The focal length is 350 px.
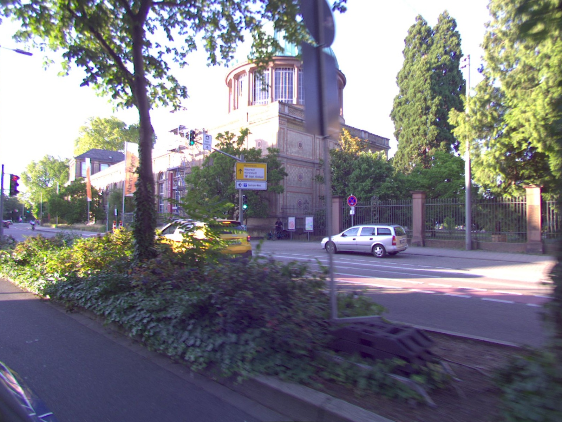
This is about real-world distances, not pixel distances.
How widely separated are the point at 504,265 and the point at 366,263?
17.5 feet

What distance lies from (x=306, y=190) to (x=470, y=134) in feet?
50.5

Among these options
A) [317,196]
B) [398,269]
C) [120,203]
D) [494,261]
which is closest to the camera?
[398,269]

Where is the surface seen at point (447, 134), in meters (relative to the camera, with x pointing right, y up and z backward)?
(23.80, 10.64, -49.06)

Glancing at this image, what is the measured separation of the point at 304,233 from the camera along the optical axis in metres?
26.0

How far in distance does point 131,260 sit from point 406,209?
66.5 ft

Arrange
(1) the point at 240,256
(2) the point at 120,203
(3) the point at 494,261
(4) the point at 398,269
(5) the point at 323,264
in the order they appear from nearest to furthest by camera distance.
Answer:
(1) the point at 240,256
(4) the point at 398,269
(5) the point at 323,264
(3) the point at 494,261
(2) the point at 120,203

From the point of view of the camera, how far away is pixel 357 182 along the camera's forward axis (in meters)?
25.6

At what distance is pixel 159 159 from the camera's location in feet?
151

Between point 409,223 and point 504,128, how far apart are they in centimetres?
895

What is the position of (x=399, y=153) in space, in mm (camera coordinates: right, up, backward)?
(17860, 8361, -52021)

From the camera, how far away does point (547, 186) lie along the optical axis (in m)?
16.6

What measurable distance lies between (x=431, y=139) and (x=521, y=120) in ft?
117

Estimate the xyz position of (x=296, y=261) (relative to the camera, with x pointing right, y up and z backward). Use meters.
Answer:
(0.67, -2.01, -14.47)

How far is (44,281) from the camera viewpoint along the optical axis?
708cm

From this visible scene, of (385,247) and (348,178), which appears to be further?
(348,178)

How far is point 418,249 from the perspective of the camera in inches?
739

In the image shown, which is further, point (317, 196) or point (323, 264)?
point (317, 196)

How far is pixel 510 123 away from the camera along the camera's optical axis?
15705 mm

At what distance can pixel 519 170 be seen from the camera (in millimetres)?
18026

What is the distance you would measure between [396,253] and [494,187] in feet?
22.8

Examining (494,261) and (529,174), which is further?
(529,174)

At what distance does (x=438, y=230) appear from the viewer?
760 inches
